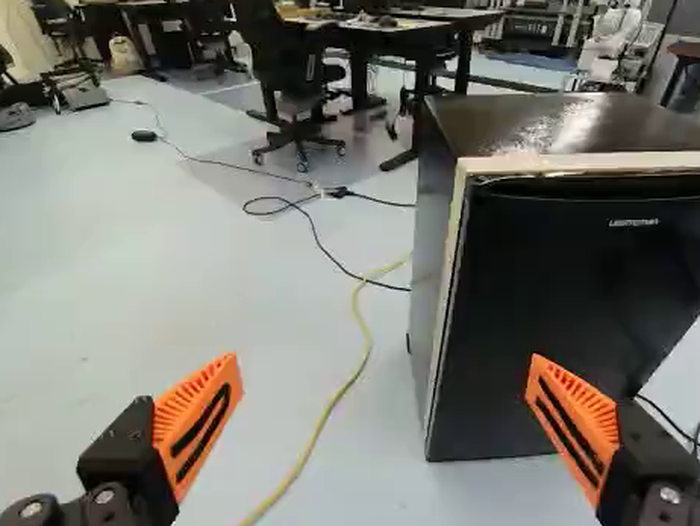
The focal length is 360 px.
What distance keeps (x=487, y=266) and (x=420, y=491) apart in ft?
2.184

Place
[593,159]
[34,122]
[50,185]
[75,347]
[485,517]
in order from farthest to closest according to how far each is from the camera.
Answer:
[34,122], [50,185], [75,347], [485,517], [593,159]

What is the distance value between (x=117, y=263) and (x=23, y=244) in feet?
2.001

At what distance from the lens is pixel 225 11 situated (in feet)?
13.789

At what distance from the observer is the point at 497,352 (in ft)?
2.114

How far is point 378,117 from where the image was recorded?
11.782ft

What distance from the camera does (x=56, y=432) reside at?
1079mm

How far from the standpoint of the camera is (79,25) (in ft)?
17.615

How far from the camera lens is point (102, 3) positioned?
4.939 meters

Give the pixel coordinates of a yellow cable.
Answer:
(344,387)

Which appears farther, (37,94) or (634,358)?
(37,94)

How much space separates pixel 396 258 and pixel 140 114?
3.458 m

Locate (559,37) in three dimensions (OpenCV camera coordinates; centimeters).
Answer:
(299.7, -322.1, 508.8)

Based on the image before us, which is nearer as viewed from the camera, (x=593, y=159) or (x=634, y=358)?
(x=593, y=159)

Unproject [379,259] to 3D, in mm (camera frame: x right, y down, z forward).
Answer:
(140, -9, 1686)

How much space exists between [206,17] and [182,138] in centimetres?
189.6

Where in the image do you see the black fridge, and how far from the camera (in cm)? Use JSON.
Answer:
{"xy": [567, 275], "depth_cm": 53.1}

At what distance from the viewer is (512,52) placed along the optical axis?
18.112ft

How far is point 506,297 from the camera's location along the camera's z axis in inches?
22.20
